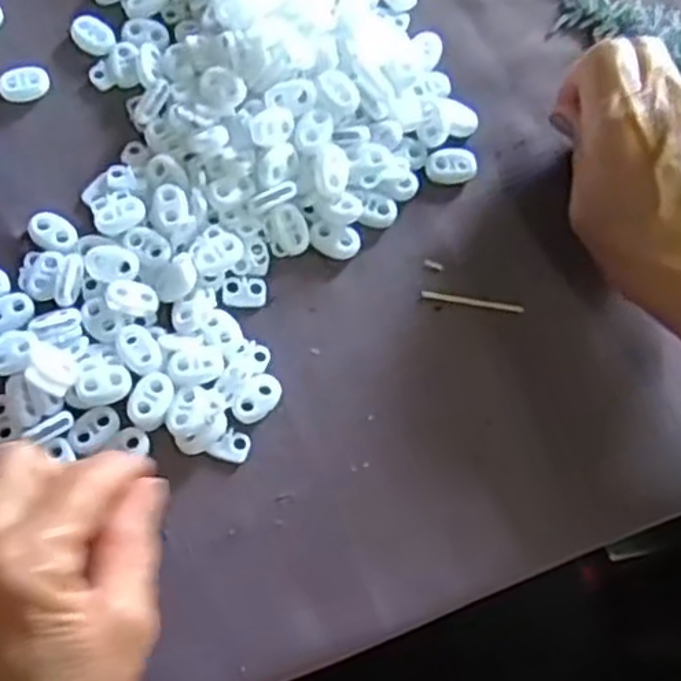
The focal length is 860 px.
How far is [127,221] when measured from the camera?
366 mm

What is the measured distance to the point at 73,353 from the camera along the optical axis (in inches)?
13.46

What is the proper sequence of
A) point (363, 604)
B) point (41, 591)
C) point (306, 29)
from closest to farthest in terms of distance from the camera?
1. point (41, 591)
2. point (363, 604)
3. point (306, 29)

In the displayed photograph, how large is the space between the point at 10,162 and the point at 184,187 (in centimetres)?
8.1

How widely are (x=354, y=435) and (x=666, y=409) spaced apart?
0.133 metres

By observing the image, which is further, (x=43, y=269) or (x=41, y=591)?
(x=43, y=269)

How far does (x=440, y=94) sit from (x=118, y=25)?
0.153m

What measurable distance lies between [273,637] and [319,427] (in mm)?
86

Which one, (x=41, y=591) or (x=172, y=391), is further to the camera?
(x=172, y=391)

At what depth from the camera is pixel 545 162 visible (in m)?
0.410

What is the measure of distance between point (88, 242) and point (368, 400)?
0.136 meters

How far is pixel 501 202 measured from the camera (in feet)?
1.320

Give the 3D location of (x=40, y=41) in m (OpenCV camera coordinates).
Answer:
(-0.141, -0.141, 0.403)

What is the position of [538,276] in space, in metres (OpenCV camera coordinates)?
(0.084, -0.027, 0.391)

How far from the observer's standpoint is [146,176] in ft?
1.241

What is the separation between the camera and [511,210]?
0.401 m

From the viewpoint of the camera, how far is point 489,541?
1.152 ft

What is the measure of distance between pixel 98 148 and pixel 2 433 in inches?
5.42

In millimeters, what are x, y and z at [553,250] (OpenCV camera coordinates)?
(91, -38, 395)

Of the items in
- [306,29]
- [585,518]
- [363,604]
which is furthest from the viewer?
[306,29]

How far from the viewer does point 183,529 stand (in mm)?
330

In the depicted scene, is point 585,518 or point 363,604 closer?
point 363,604

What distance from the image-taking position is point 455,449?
0.362 metres
